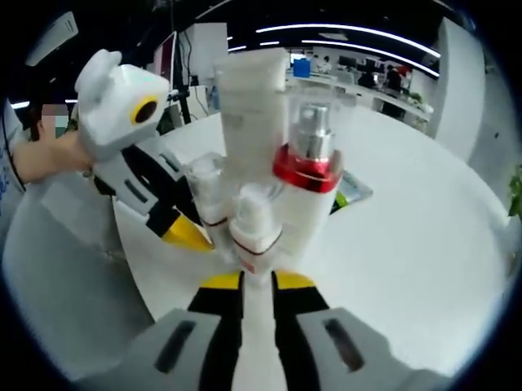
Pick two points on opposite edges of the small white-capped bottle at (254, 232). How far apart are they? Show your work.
Physical size ≈ 3.1 cm
Edge pixels: (230, 228), (279, 237)
Size in the image = √((279 − 230)² + (237 − 228)²) = 50 px
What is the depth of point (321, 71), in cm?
384.0
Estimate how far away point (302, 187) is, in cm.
8.6
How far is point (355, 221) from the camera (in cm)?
20.9
